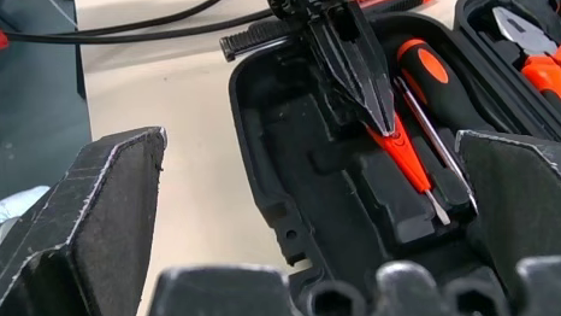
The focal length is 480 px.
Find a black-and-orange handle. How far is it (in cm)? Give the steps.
Location: (432, 80)
Edge pixels: (426, 104), (458, 78)
Size in pixels = √((458 - 426)² + (104 - 78)²) = 41 px
Real size ≈ 2.4 cm
Depth = focal length · real size / size in pixels = 480 · 2.4 / 41 = 28.1 cm
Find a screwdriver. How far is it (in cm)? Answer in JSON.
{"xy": [397, 144], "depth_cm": 24.2}
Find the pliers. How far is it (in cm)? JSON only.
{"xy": [560, 70], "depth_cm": 25.9}
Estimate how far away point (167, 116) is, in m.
0.298
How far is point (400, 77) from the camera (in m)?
0.277
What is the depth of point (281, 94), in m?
0.286
